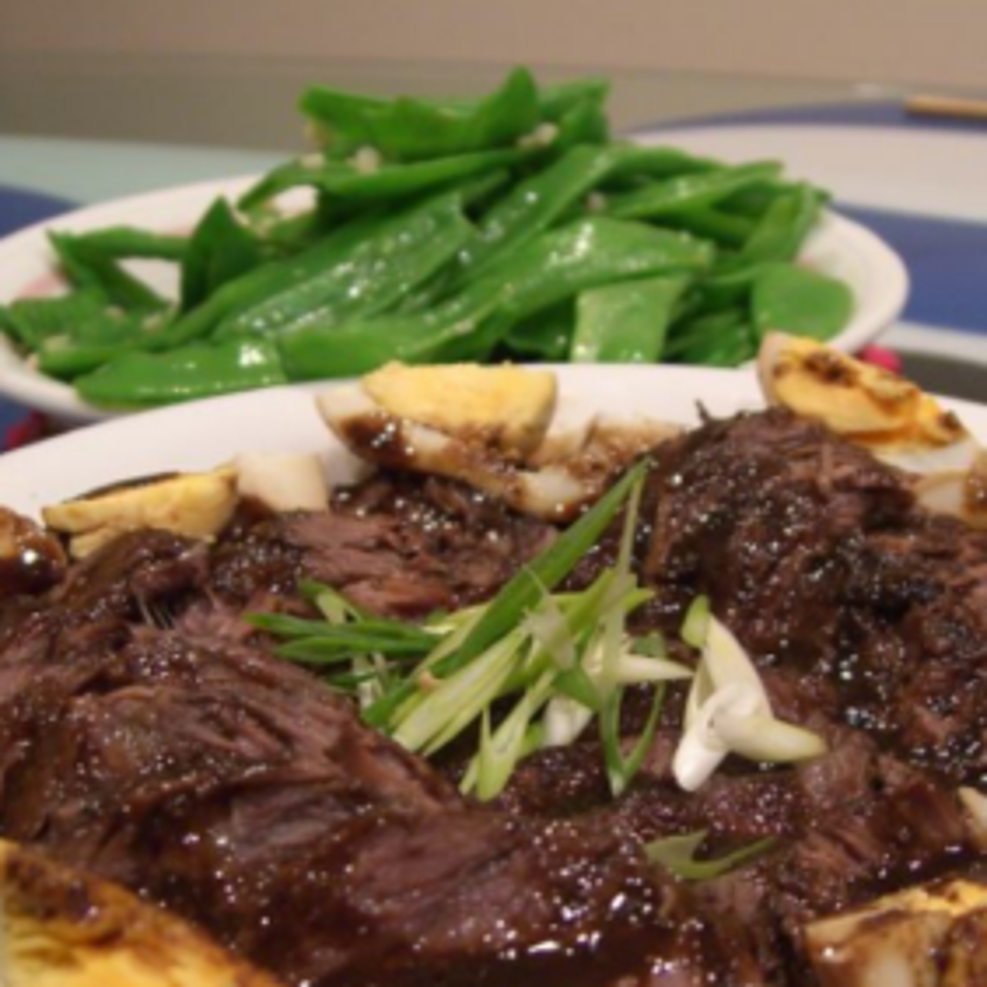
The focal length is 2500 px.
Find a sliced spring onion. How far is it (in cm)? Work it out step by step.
Pixel: (729, 708)
Edge pixels: (698, 600), (747, 757)
Span in pixels = √((747 − 698)² + (757 − 600)²) = 164 px
Physical span ≈ 2.2 cm
Depth = focal length × physical span ÷ span in pixels = 2500 × 2.2 ÷ 164 = 33.5 cm
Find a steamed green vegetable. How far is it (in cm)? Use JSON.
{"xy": [439, 253], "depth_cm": 55.2}
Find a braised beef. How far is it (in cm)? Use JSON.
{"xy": [558, 866], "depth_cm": 28.8}
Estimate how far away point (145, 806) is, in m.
0.29
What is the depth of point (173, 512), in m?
0.38
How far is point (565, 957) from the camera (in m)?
0.28
